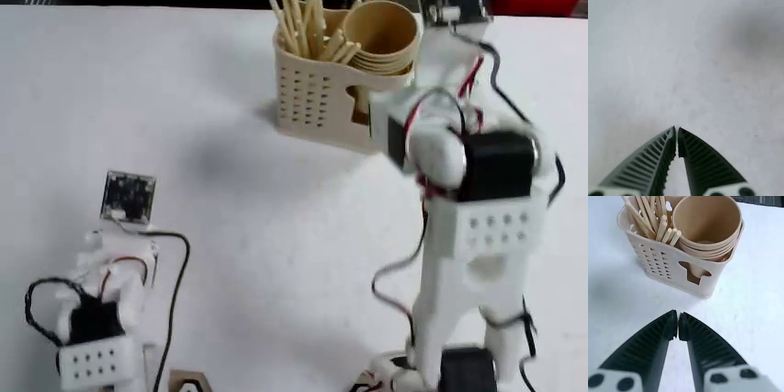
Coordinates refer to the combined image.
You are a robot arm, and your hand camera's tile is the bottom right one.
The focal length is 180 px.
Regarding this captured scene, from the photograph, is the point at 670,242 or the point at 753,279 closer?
the point at 670,242

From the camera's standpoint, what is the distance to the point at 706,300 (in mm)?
362

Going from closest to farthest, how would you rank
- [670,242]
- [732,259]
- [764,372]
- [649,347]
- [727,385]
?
1. [727,385]
2. [649,347]
3. [670,242]
4. [764,372]
5. [732,259]

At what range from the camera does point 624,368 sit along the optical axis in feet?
0.27

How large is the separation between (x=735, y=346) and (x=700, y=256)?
20.0 cm

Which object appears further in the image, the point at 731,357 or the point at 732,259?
the point at 732,259

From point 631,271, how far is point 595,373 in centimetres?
32.4

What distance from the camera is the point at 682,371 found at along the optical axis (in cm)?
32.7

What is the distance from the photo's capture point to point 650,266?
31.4 cm

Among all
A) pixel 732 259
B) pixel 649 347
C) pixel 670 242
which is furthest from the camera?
pixel 732 259

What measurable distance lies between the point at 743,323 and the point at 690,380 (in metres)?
0.14

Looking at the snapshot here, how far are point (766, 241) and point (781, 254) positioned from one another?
41 millimetres

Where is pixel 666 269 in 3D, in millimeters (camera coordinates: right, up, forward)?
(-32, 40, 295)

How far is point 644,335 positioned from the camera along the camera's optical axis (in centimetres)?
10.8

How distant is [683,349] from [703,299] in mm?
102

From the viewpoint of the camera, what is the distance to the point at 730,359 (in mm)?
89

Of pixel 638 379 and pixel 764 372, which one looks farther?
pixel 764 372

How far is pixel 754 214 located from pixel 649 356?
0.42m

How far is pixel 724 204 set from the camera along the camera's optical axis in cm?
21.4

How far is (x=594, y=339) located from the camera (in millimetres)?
343

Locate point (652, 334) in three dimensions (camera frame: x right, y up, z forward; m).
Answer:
(-0.020, -0.024, 0.109)

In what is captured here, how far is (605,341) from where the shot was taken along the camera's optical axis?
1.121 feet

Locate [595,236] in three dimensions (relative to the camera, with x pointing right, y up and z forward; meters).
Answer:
(-0.198, 0.127, 0.407)
